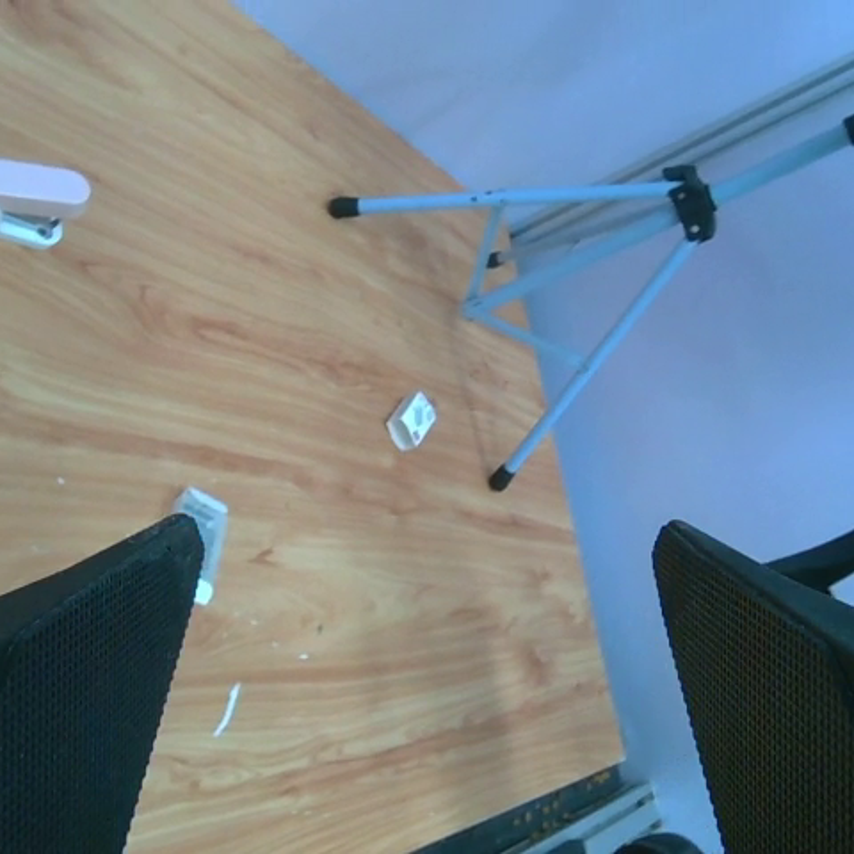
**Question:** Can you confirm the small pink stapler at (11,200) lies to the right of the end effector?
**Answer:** nope

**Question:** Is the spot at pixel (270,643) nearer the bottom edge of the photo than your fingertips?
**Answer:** Yep.

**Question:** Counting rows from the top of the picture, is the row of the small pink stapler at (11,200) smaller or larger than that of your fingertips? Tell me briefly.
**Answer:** The row number is smaller for the small pink stapler at (11,200).

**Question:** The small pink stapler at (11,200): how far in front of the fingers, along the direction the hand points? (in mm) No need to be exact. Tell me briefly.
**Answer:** 260 mm in the pointing direction.

